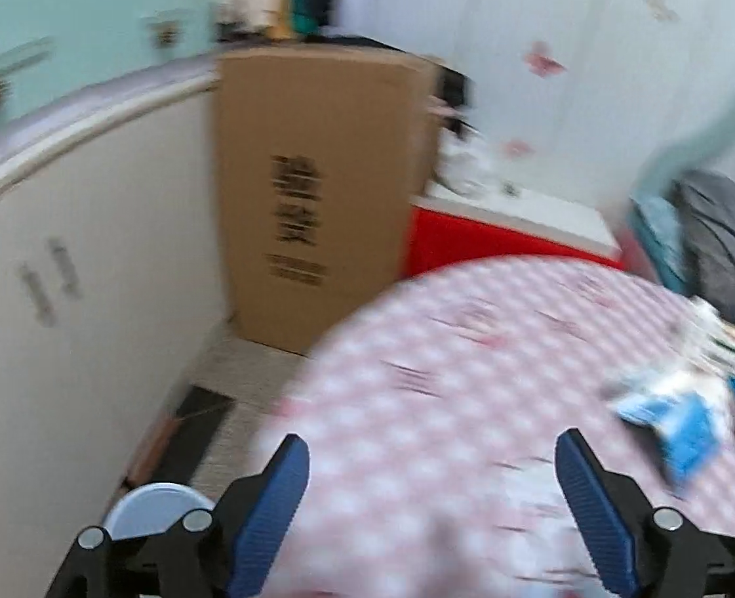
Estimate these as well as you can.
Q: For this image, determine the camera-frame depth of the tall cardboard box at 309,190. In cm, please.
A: 85.6 cm
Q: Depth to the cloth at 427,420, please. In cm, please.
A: 22.4 cm
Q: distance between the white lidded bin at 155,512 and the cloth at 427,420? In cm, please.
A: 65.1 cm
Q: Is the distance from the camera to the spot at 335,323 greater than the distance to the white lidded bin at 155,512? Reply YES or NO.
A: YES
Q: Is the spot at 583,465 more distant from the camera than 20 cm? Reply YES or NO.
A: NO
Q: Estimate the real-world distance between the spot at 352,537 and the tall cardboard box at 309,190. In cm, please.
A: 78.1 cm
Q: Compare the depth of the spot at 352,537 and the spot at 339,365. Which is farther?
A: The spot at 339,365
